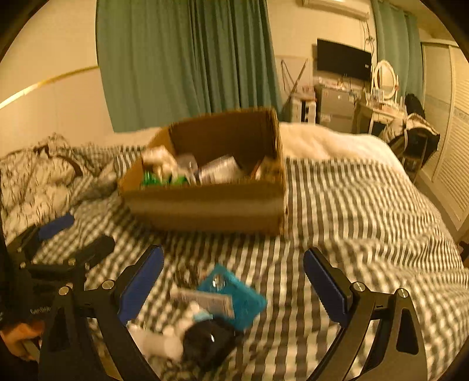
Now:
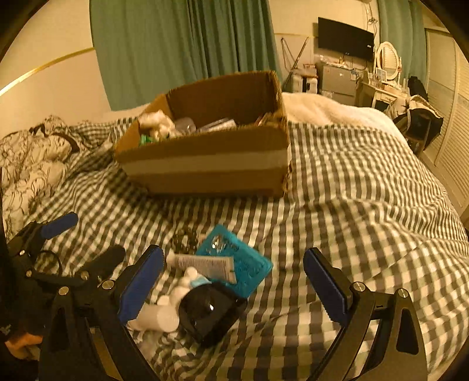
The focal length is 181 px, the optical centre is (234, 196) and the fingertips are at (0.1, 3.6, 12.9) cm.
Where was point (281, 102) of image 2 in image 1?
[280, 151]
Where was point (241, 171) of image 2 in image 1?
[241, 216]
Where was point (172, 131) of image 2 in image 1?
[174, 171]
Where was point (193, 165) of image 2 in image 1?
[195, 209]
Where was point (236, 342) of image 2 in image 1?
[233, 367]
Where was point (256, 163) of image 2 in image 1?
[254, 210]
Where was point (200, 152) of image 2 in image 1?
[202, 200]
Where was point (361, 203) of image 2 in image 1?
[351, 246]
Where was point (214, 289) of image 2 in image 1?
[215, 323]
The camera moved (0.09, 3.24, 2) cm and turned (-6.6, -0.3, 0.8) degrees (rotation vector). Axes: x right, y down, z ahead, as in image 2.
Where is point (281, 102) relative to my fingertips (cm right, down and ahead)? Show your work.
Match in image 1: (280, 151)
Lens distortion: too large to triangulate
Depth by eye ≈ 20.1 cm
Right of the camera ≈ 6.0 cm
Down from the camera ≈ -11.9 cm
Offset = (right, down, depth) − fingertips = (6.0, -11.9, 20.1) − (0.1, 3.6, 12.9) = (5.9, -15.5, 7.2) cm
Would closing now pinch that exact spot? no
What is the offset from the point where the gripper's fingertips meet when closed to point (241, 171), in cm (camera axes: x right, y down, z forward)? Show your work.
Match in image 1: (241, 216)
Lens distortion: small
Corrected for the turn = (241, 216) rotated by (6.6, 0.3, -0.8) degrees = (242, 195)
Parallax in y = 195 − 171 = 24 px
Pixels from centre = 195 − 196 = -1 px
Depth = (focal length × move down − pixels from centre × move ahead) ÷ parallax = (181 × 3.24 − (-1) × 2) ÷ 24 = (586.44 − (-2)) ÷ 24 = 588.44 ÷ 24 = 24.5 cm
Right of the camera = (x − centre x) × depth ÷ focal length = (241 − 234) × 24.5 ÷ 181 = 0.9 cm
Down from the camera = (y − centre y) × depth ÷ focal length = (171 − 196) × 24.5 ÷ 181 = -3.4 cm
Offset = (right, down, depth) − fingertips = (0.9, -3.4, 24.5) − (0.1, 3.6, 12.9) = (0.8, -7.0, 11.6) cm
Would closing now pinch that exact spot? no
